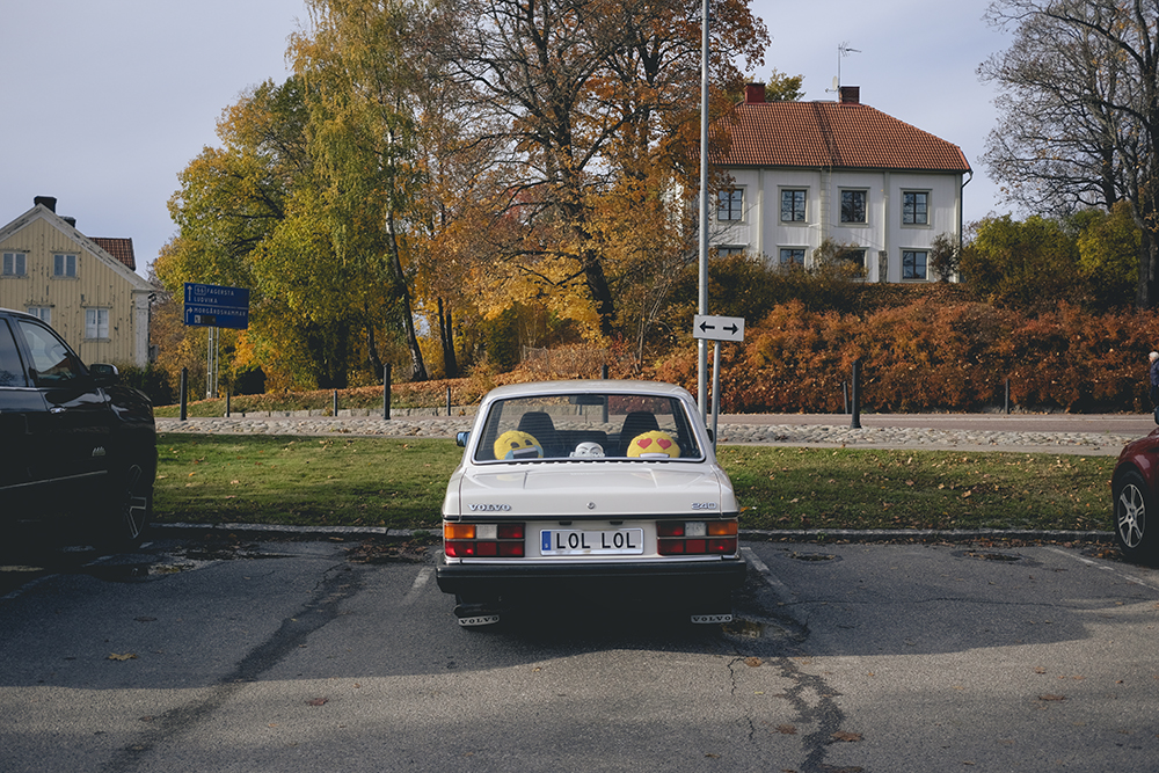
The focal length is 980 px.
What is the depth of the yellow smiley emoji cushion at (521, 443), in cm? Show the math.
Endpoints: (493, 451), (542, 448)
Actual size: about 30.3 cm
Size in pixels = sqrt((542 - 493)^2 + (451 - 448)^2) = 49 px
Depth = focal length * actual size / size in pixels = 980 * 30.3 / 49 = 606.0 cm
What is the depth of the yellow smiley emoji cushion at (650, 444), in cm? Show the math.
Endpoints: (627, 450), (680, 451)
Actual size: about 33.0 cm
Size in pixels = sqrt((680 - 627)^2 + (451 - 450)^2) = 53 px
Depth = focal length * actual size / size in pixels = 980 * 33.0 / 53 = 610.2 cm
